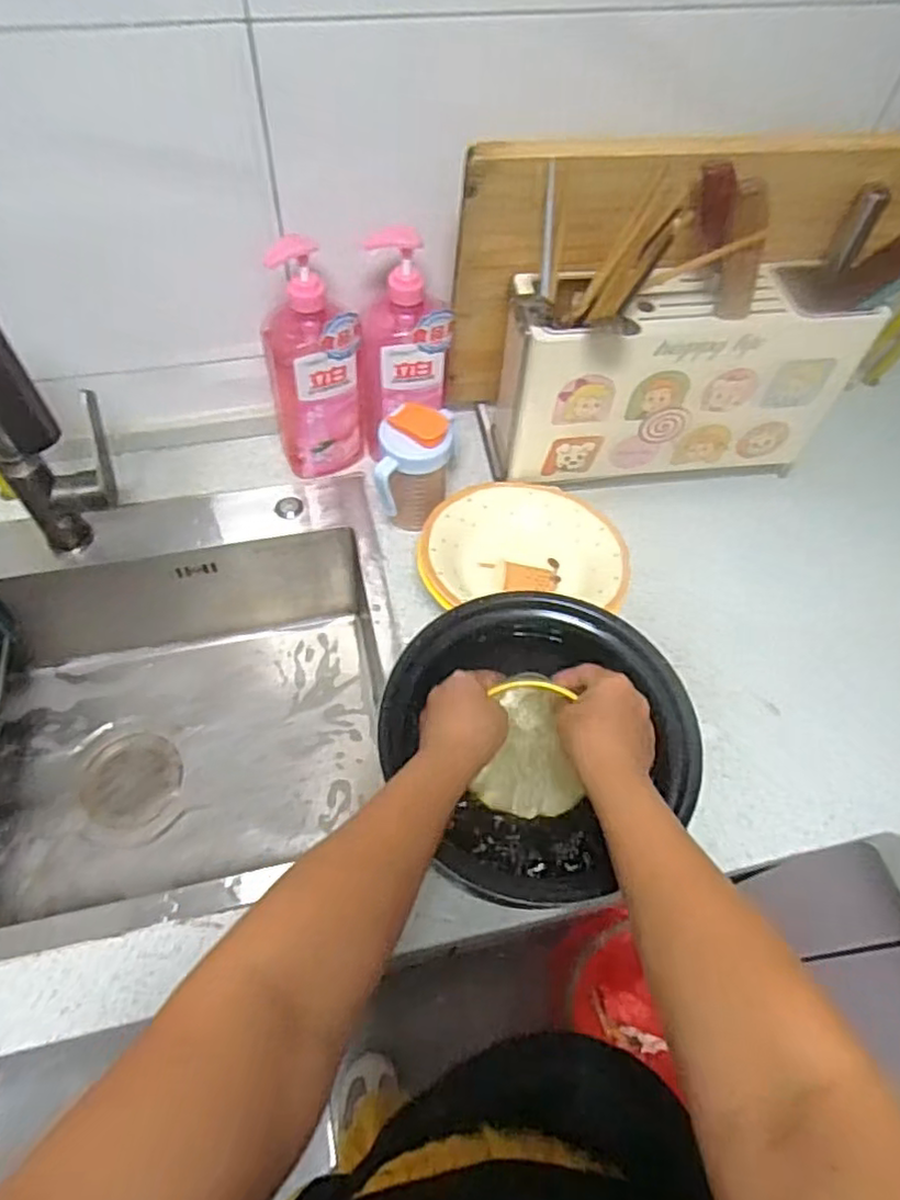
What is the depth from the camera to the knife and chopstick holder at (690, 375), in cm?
73.7
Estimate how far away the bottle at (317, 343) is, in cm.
73.3
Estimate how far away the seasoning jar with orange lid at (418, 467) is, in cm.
73.3
